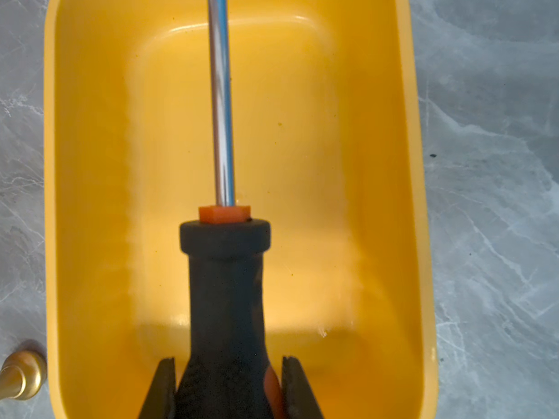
<question>Which is the far one, the screwdriver at (225, 291) or the surface at (525, 300)?</question>
<answer>surface at (525, 300)</answer>
<question>Camera-to-bin at (52, 174) range (cm)? Just the number.</question>
<answer>12.9</answer>
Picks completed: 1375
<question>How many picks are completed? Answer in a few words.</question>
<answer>1375 picks</answer>
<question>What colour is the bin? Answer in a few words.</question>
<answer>Bright yellow</answer>
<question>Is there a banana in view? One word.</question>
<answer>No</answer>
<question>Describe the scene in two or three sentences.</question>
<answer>A gripper holds a screwdriver with a dark handle and a shiny metal shaft over a yellow plastic bin. The bin sits on a grey, marble-patterned surface. A small gold-coloured object is partly visible at the lower left.</answer>
<question>In this photo, does the surface at (93, 222) lie less than 8 centimetres from the point the shot was taken from? Write 1 for yes and 0 for no.</question>
<answer>0</answer>
